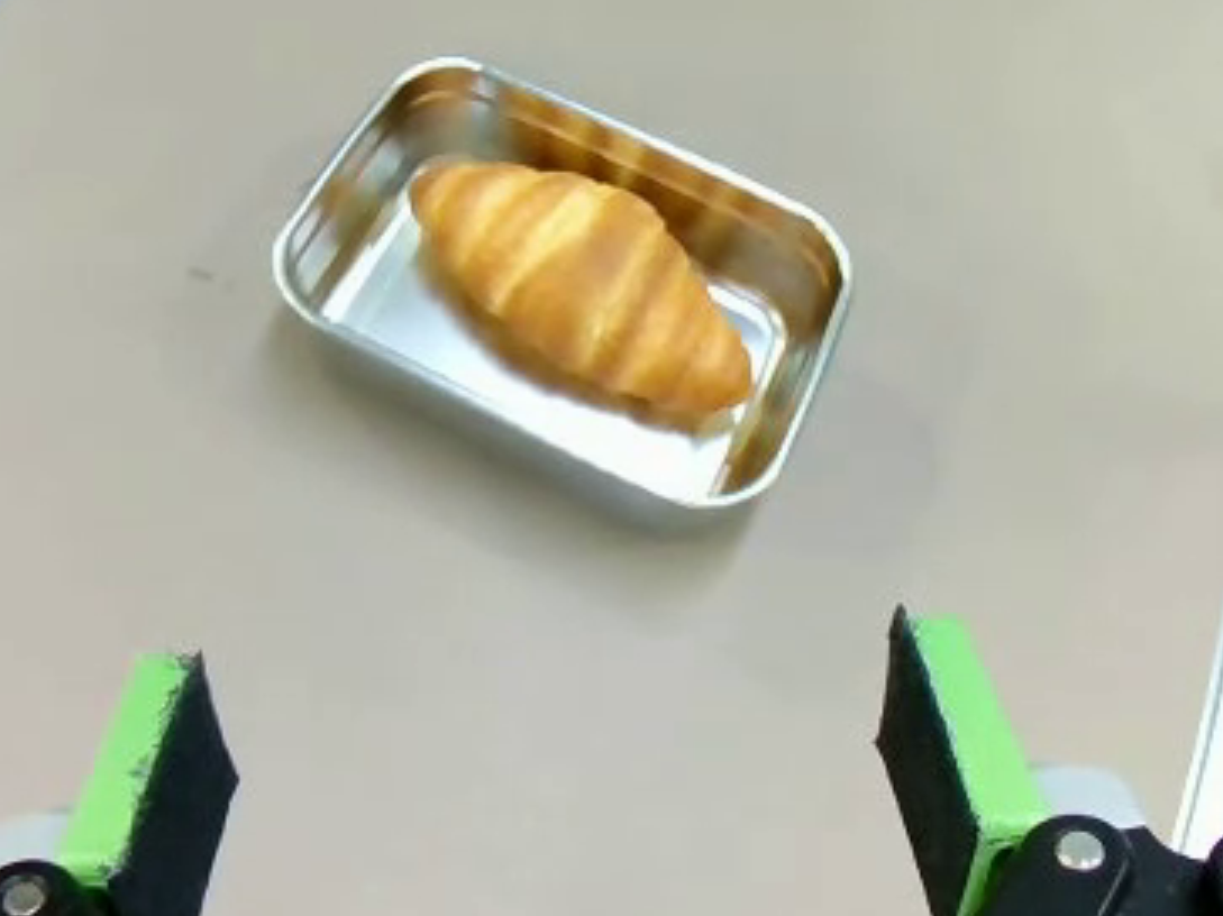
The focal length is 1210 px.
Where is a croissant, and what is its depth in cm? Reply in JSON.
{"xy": [560, 257], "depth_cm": 43.6}
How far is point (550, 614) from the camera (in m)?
0.419
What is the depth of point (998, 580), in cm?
44.6
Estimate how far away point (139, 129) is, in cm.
49.1
